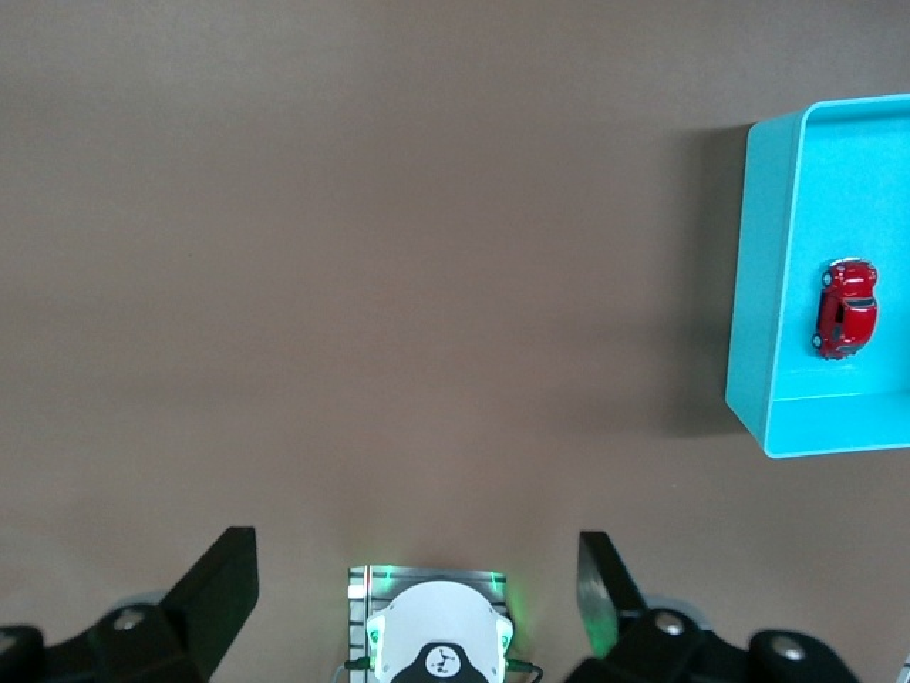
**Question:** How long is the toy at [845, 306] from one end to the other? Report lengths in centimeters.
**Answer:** 10.3 centimeters

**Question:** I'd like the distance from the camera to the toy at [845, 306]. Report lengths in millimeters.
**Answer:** 561 millimeters

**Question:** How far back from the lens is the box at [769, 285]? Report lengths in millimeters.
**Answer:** 507 millimeters

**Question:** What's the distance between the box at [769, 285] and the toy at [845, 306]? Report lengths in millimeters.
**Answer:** 123 millimeters

